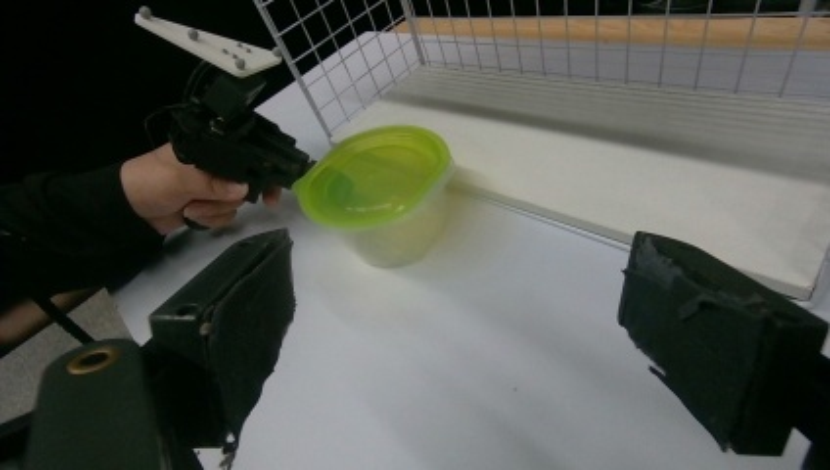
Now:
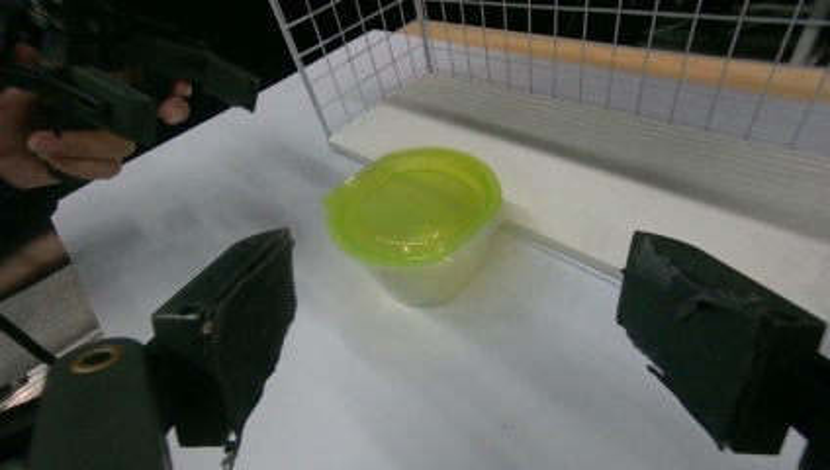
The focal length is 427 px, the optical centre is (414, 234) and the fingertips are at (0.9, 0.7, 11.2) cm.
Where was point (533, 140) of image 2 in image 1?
[525, 117]
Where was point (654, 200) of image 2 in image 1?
[644, 162]
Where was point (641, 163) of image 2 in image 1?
[630, 128]
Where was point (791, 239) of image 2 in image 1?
[785, 184]
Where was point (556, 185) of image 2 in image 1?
[549, 157]
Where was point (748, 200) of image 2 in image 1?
[739, 151]
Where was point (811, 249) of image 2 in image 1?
[806, 192]
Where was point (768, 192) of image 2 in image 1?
[759, 142]
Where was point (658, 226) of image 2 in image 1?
[649, 185]
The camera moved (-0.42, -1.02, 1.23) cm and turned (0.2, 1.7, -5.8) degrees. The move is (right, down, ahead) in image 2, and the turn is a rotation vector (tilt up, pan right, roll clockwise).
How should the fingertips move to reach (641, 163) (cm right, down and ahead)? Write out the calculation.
Same point in image 1: (630, 128)
Lens distortion: small, but there's too little parallax to triangulate reliably
Depth ~ 30.3 cm
Right of the camera = (x - centre x) * depth / focal length = (641 - 414) * 30.3 / 427 = 16.1 cm
Down from the camera = (y - centre y) * depth / focal length = (163 - 234) * 30.3 / 427 = -5.0 cm
From the fingertips = (right, down, depth) - fingertips = (16.1, -5.0, 30.3) - (0.9, 0.7, 11.2) = (15.2, -5.7, 19.1) cm
Between the fingers? no
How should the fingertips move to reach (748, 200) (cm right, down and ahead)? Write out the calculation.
Same point in image 1: (739, 151)
Lens distortion: small
With the camera's turn undone = (739, 151) rotated by (-0.2, -1.7, 5.8) degrees = (726, 186)
Parallax in x = 726 - 748 = -22 px
Pixels from centre = 726 - 414 = 312 px
Depth = (focal length * move right - pixels from centre * move ahead) / parallax = (427 * (-0.42) - 312 * 1.23) / (-22) = (-179.34 - 383.76) / (-22) = -563.1 / (-22) = 25.6 cm
Right of the camera ~ 20.3 cm
Down from the camera ~ -2.1 cm
From the fingertips = (right, down, depth) - fingertips = (20.3, -2.1, 25.6) - (0.9, 0.7, 11.2) = (19.4, -2.8, 14.4) cm
Between the fingers? no
